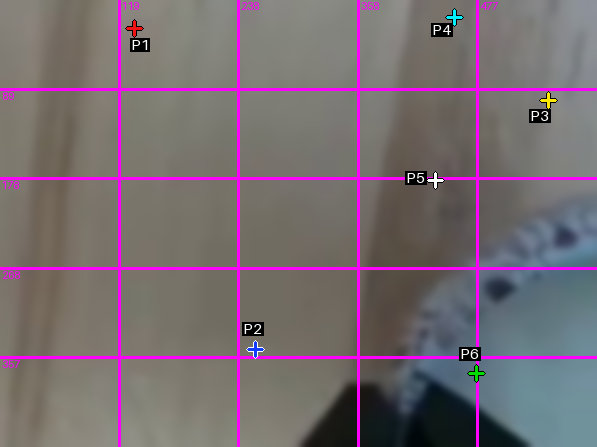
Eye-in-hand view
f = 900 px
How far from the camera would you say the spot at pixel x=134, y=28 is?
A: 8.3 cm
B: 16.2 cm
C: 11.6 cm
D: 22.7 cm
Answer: C
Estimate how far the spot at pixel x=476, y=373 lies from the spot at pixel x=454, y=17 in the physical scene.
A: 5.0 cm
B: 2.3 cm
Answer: A
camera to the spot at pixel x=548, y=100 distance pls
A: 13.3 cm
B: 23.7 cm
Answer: A
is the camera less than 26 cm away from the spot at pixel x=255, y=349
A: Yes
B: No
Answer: A
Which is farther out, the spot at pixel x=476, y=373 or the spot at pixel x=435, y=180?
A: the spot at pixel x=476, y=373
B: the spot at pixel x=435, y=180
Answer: B
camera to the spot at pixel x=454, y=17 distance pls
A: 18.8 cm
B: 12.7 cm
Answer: B
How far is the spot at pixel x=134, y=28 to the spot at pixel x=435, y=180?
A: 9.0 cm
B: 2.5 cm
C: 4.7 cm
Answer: C
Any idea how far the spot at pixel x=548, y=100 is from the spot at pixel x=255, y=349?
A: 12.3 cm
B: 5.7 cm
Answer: B
